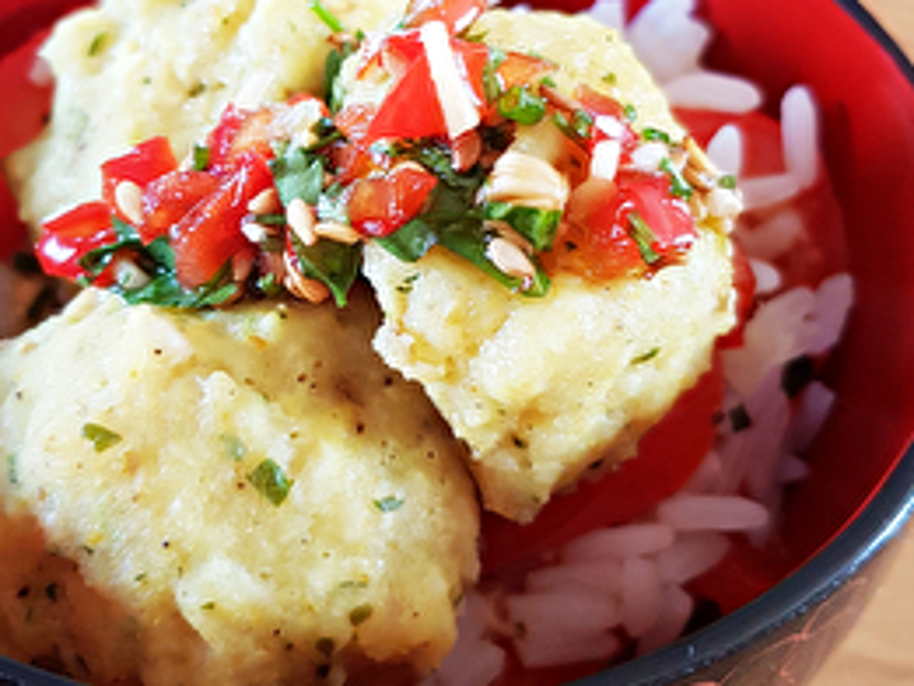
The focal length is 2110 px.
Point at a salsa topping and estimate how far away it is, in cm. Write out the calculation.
Position in the image: (393, 173)
Opposite edges: (43, 229), (695, 145)
Size in the image = sqrt((695 - 43)**2 + (229 - 145)**2) = 657 px
Physical size ~ 5.6 cm
Depth = focal length * physical size / size in the image = 2110 * 5.6 / 657 = 18.0 cm
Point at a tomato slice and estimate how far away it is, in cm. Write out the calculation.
Position in the image: (618, 484)
Opposite edges: (488, 568), (719, 407)
Size in the image = sqrt((719 - 488)**2 + (568 - 407)**2) = 282 px
Physical size ~ 2.7 cm
Depth = focal length * physical size / size in the image = 2110 * 2.7 / 282 = 20.2 cm
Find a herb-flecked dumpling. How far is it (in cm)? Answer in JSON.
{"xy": [208, 502], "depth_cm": 17.8}
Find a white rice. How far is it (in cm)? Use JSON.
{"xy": [562, 589], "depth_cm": 20.1}
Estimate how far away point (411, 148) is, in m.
0.180
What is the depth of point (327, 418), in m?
0.182
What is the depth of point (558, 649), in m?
0.197
